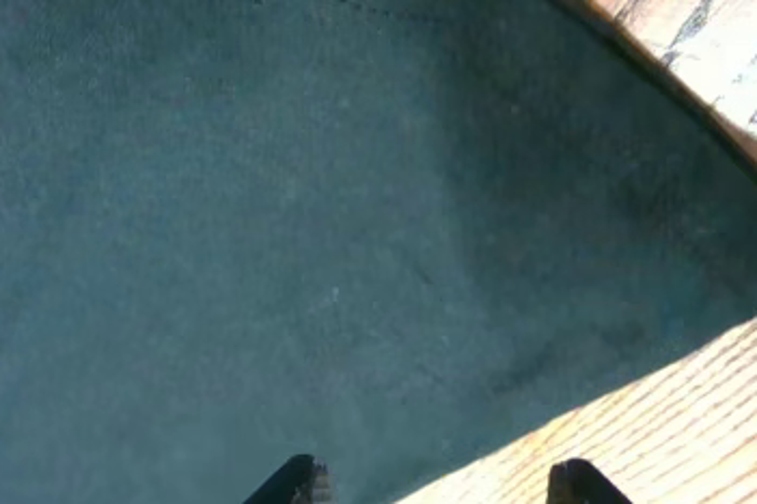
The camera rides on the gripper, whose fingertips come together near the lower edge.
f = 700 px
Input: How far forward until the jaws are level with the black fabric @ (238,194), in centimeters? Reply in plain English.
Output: The approach-axis offset between the TCP and the black fabric @ (238,194) is 7.1 centimeters.
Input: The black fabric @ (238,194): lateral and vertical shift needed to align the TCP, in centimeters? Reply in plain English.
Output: Pointing the fingers straight at the black fabric @ (238,194) calls for a shift of 4.4 centimeters left and 1.6 centimeters up.
